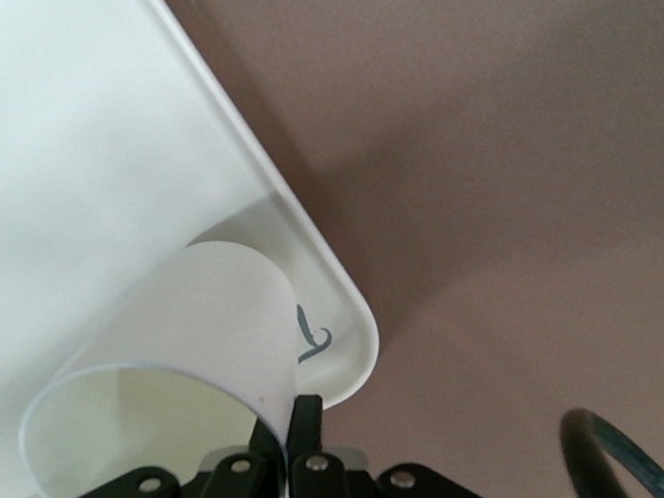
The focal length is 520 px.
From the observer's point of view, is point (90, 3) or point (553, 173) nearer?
point (90, 3)

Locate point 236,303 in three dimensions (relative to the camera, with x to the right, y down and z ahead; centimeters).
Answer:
(-2.9, 1.6, 15.5)

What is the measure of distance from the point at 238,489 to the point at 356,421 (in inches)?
5.31

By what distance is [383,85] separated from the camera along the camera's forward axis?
0.18 m

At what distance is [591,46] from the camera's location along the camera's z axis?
174 millimetres

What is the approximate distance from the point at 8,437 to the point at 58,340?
0.218ft

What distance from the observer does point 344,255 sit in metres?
0.21

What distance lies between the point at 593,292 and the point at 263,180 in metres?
0.14

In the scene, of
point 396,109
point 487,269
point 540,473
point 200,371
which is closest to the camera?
point 200,371

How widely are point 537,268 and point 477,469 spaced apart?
4.09 inches

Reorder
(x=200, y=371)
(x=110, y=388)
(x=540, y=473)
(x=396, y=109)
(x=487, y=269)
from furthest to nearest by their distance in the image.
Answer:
1. (x=540, y=473)
2. (x=487, y=269)
3. (x=396, y=109)
4. (x=110, y=388)
5. (x=200, y=371)

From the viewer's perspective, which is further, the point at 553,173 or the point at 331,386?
the point at 331,386

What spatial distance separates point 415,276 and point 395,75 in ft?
0.26

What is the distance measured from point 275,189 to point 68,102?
80mm

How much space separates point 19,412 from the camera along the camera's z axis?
240 mm

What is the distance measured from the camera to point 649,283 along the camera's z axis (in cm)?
20.6

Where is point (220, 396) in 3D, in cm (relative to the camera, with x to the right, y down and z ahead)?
(-4.0, 5.3, 18.5)

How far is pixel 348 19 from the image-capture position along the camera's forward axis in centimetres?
17.4

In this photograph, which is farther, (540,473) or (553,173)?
(540,473)

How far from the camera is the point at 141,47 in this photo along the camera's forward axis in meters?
0.17

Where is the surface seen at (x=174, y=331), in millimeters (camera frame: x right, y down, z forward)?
(-40, 21, 133)

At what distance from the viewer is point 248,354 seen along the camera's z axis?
138mm

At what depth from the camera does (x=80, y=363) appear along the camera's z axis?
0.12 meters
